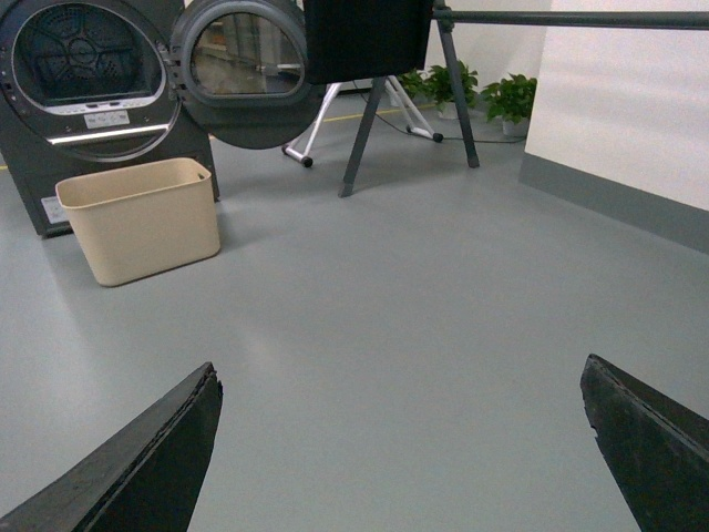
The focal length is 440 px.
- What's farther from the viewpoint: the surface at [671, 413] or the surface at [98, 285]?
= surface at [98, 285]
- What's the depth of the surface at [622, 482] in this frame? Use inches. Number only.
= 3.4
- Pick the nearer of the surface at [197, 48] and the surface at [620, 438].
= surface at [620, 438]
